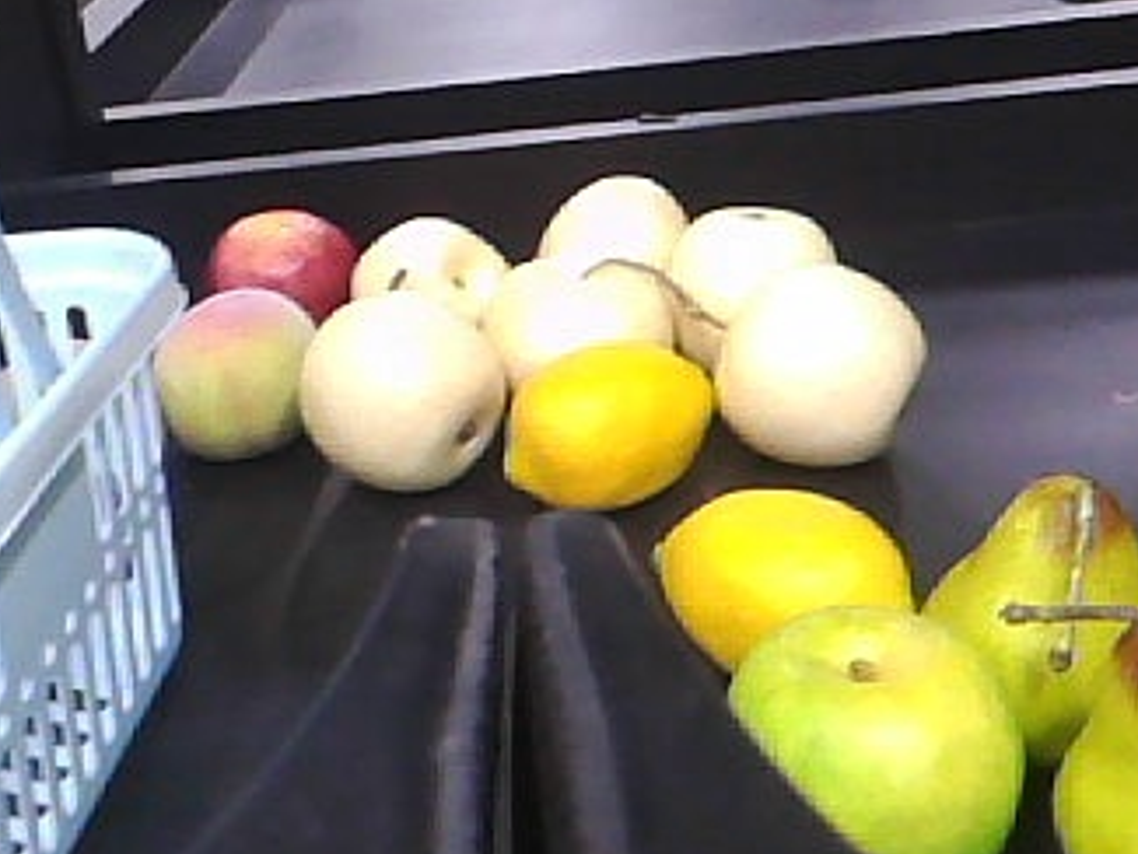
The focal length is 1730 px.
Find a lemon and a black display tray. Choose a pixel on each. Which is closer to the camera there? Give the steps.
Lemon: pixel (611, 425), depth: about 66.9 cm
Black display tray: pixel (376, 15), depth: about 149.6 cm
Comparison: 66.9 < 149.6
Answer: lemon
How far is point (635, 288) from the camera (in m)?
0.747
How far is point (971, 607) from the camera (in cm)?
51.3
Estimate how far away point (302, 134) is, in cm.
104.5
